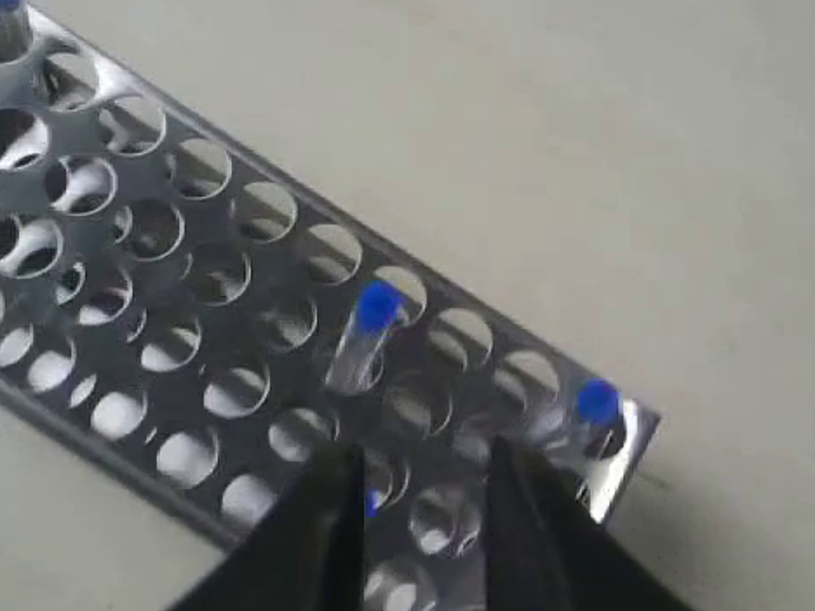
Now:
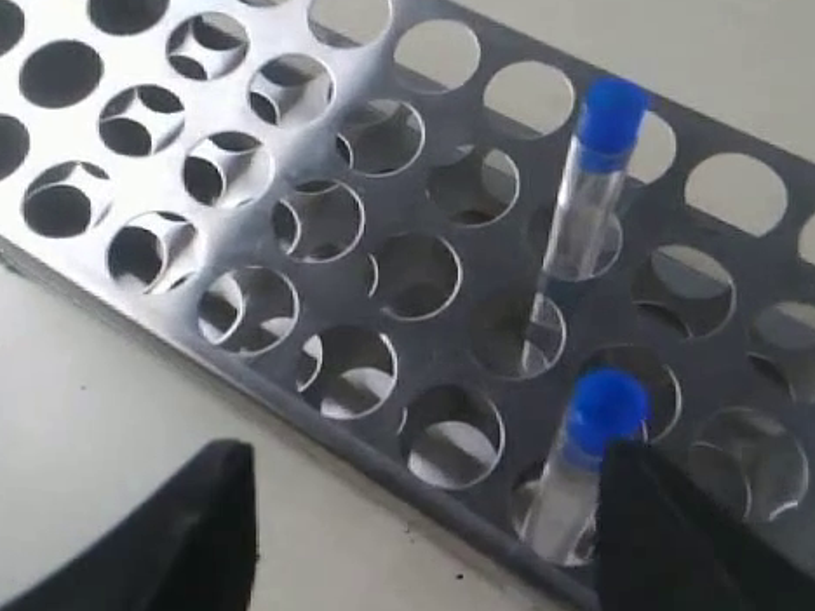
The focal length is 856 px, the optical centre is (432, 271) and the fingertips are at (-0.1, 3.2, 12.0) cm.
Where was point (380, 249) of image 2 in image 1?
[210, 360]
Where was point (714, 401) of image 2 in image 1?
[429, 481]
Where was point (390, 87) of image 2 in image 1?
[227, 234]
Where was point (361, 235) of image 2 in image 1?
[197, 350]
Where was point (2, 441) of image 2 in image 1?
out of view
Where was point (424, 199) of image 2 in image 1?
[246, 325]
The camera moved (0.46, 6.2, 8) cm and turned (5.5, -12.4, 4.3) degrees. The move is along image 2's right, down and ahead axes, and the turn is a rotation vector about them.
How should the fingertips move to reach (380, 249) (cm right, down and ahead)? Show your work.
Match in image 1: (210, 360)
Lens distortion: small
Corrected for the turn = (210, 360) rotated by (-5.5, 12.4, -4.3) degrees = (408, 450)
Parallax in y = 450 - 249 = 201 px
Pixels from centre = 450 - 271 = 179 px
Depth = (focal length * move down - pixels from centre * move ahead) / parallax = (856 * 6.2 - 179 * 8) / 201 = (5307.2 - 1432) / 201 = 3875.2 / 201 = 19.3 cm
Right of the camera = (x - centre x) * depth / focal length = (380 - 432) * 19.3 / 856 = -1.2 cm
Down from the camera = (y - centre y) * depth / focal length = (249 - 271) * 19.3 / 856 = -0.5 cm
Offset = (right, down, depth) - fingertips = (-1.2, -0.5, 19.3) - (-0.1, 3.2, 12.0) = (-1.1, -3.7, 7.3) cm
Between the fingers? no
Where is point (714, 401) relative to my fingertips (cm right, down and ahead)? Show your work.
Match in image 1: (429, 481)
Lens distortion: small
Corrected for the turn = (429, 481) rotated by (-5.5, 12.4, -4.3) degrees = (640, 570)
Parallax in y = 570 - 401 = 169 px
Pixels from centre = 570 - 271 = 299 px
Depth = (focal length * move down - pixels from centre * move ahead) / parallax = (856 * 6.2 - 299 * 8) / 169 = (5307.2 - 2392) / 169 = 2915.2 / 169 = 17.2 cm
Right of the camera = (x - centre x) * depth / focal length = (714 - 432) * 17.2 / 856 = 5.7 cm
Down from the camera = (y - centre y) * depth / focal length = (401 - 271) * 17.2 / 856 = 2.6 cm
Offset = (right, down, depth) - fingertips = (5.7, 2.6, 17.2) - (-0.1, 3.2, 12.0) = (5.8, -0.6, 5.2) cm
Between the fingers? no
